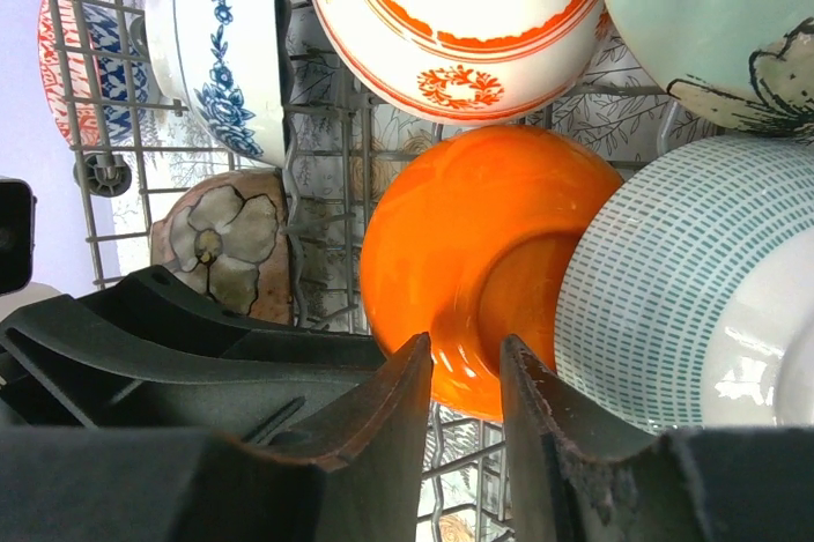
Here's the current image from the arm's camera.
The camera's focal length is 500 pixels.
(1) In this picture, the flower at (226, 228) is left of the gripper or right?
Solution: The flower at (226, 228)? left.
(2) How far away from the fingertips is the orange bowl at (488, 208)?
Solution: Estimated at 4.3 centimetres.
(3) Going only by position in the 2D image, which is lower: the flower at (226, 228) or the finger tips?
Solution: The finger tips are lower in the 2D image.
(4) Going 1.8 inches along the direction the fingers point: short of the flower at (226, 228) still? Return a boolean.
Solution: True
